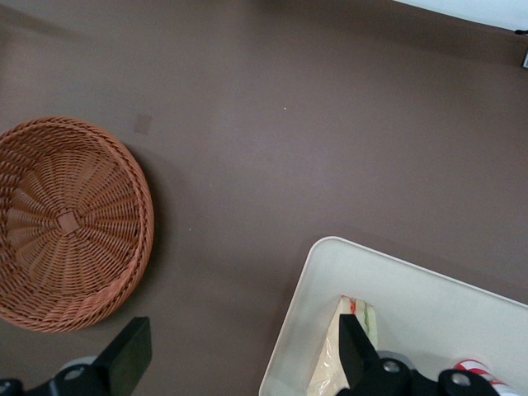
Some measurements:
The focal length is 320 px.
lateral move to align with the basket at pixel (70,223):
0.277 meters left
gripper advance needed to reach the basket at pixel (70,223):
0.309 meters
